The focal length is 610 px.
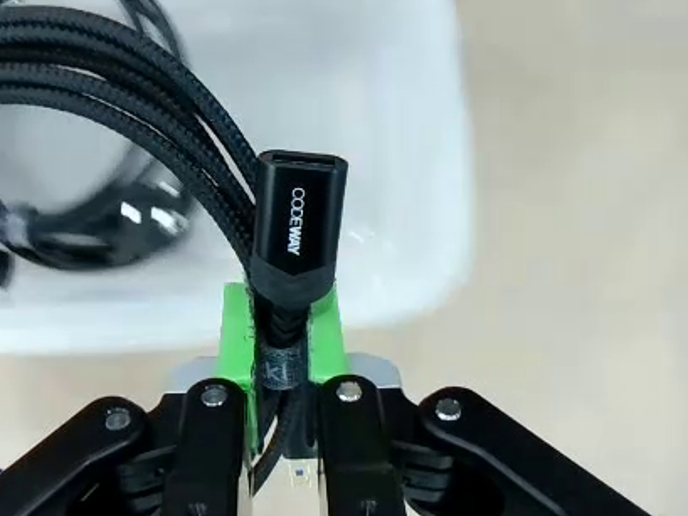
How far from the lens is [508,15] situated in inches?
14.75

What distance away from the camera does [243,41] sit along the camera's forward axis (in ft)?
1.132

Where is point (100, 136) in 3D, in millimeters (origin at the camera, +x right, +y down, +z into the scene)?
(-145, -71, 337)

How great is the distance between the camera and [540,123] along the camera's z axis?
15.18 inches

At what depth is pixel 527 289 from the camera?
1.301 feet

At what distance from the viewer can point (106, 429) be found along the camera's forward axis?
10.2cm

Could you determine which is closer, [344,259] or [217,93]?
[217,93]

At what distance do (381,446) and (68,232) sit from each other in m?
0.226

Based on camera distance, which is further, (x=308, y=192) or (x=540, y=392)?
(x=540, y=392)

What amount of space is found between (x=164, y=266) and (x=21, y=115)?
0.428ft

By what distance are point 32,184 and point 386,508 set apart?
326mm

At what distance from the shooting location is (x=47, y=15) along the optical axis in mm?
124

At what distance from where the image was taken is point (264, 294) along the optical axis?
0.138m

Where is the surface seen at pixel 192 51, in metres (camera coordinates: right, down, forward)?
(-0.089, -0.124, 0.342)

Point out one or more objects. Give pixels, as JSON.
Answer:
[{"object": "black braided cable coil", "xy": [106, 79]}, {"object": "thin black coiled cable", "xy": [66, 224]}]

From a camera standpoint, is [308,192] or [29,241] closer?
[308,192]

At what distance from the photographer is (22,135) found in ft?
1.084

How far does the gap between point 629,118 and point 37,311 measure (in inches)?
16.57
